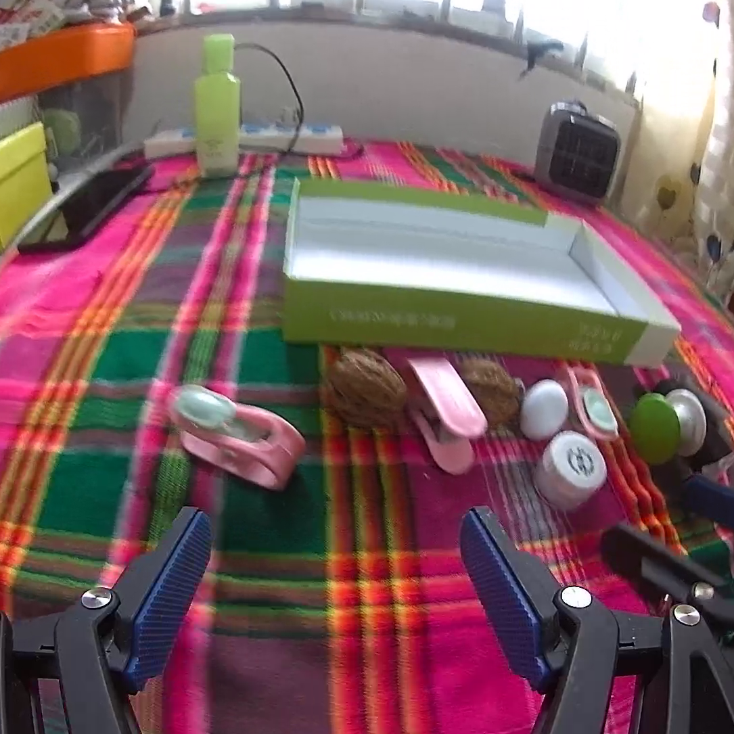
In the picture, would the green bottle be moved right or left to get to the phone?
left

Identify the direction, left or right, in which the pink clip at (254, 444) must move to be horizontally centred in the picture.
right

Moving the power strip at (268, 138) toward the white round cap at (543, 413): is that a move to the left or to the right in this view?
right

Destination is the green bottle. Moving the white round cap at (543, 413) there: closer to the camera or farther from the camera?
farther

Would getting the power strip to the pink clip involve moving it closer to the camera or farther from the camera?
closer

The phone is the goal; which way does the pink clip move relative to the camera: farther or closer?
farther

